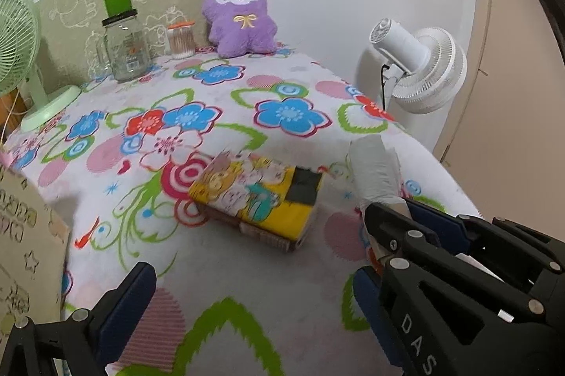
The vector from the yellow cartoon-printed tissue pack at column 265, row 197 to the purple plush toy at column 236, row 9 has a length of 43 cm.
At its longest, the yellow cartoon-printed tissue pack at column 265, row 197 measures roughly 8 cm.
